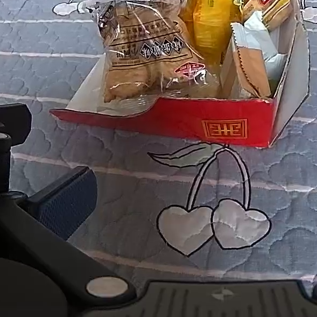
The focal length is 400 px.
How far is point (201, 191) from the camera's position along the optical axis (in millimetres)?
253

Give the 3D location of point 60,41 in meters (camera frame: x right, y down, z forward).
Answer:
(-0.101, -0.111, 0.380)

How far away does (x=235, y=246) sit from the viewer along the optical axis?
22.4 centimetres

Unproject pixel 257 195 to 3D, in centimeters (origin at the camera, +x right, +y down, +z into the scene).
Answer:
(6.1, 2.4, 24.5)

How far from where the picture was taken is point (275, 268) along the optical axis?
0.693 ft

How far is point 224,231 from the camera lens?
9.12 inches

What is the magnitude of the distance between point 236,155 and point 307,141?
0.173 feet

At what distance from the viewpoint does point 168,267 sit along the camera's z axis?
220 mm

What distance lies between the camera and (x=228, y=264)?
21.7 cm

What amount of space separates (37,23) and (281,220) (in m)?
0.328

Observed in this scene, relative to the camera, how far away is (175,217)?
9.54 inches

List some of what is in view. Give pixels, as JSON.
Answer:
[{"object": "yellow packet", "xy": [214, 3]}, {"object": "red cardboard box", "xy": [233, 124]}]

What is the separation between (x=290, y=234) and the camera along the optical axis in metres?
0.224

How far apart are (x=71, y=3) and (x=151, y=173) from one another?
0.267 m
